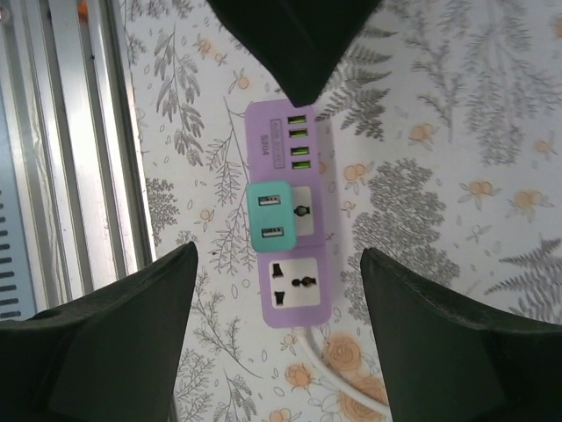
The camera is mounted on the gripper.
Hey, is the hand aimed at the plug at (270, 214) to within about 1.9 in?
yes
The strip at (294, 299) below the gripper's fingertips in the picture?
Yes.
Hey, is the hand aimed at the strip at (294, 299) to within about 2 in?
no
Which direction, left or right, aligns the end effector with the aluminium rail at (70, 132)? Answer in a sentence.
With the gripper as reference, the aluminium rail at (70, 132) sits to the left.
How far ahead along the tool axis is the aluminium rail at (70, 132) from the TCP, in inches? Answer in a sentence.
Projected onto the approach axis, the distance from the fingertips to the aluminium rail at (70, 132) comes to 5.6 in.
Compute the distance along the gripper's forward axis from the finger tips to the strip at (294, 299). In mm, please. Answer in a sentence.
Counting only the direction the gripper points, the strip at (294, 299) is ahead of the jaw tips by 26 mm.
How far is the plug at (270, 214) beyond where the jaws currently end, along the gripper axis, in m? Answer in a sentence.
Along where the gripper points, the separation between its tips and the plug at (270, 214) is 0.041 m.
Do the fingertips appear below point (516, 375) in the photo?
No.
